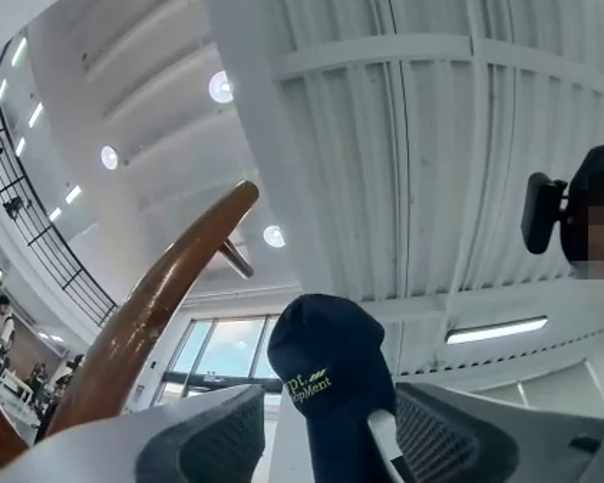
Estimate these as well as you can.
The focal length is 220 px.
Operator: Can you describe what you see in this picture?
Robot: Looking up from between two gripper fingers, I see a dark cap with lettering, a curved glossy brown wooden piece, a high white ceiling with lights, and part of a person's head at the right edge.
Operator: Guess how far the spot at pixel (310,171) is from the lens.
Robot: About 1.49 m from the camera.
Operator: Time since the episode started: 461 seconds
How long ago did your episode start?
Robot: 461 seconds ago
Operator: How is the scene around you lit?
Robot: It is brightly lit by ceiling lights, with daylight coming through the windows.
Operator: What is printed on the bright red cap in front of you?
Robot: The cap is dark navy, not red.
